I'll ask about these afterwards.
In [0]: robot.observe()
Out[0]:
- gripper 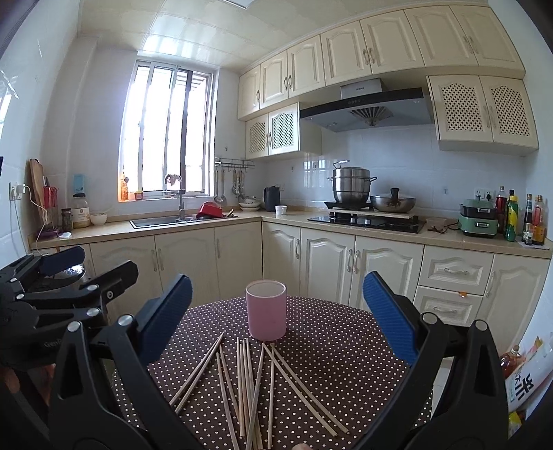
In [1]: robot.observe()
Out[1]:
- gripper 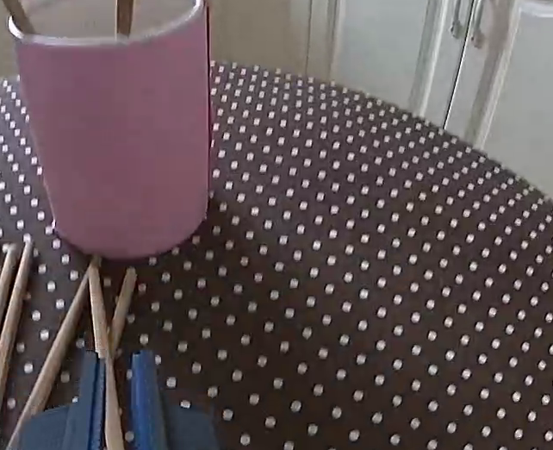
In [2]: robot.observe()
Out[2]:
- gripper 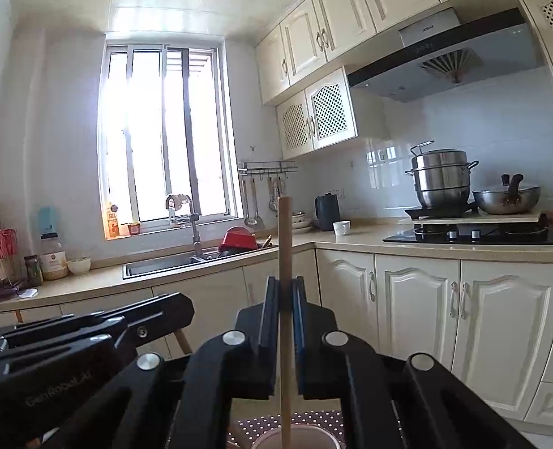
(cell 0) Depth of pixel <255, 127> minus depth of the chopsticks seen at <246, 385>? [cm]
190
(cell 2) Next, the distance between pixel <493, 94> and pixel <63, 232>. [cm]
248
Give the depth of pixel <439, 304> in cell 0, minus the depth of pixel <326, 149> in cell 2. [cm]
-99
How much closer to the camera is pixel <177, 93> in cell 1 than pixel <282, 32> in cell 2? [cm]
145
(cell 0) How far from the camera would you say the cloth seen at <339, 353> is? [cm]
33
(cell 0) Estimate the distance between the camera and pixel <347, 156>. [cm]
178
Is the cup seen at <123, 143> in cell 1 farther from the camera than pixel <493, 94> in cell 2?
No
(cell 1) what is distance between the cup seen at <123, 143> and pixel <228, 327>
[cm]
9
